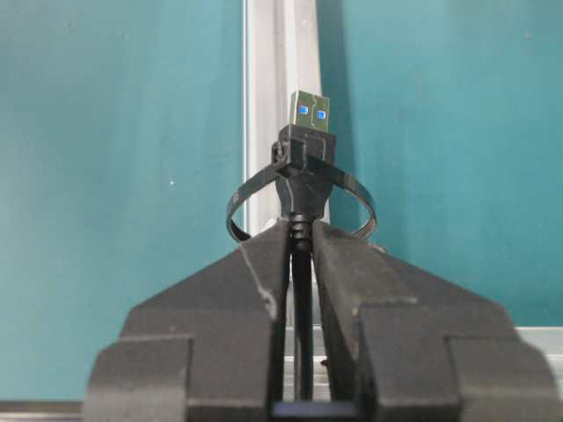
which farther the spot at 522,350 or the frame bar at pixel 280,88 = frame bar at pixel 280,88
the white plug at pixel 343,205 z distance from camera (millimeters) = No white plug visible
range the plug at pixel 305,145 to the spot at 354,267 (millimeters) = 63
the spot at 484,338 distance to camera (millimeters) = 73
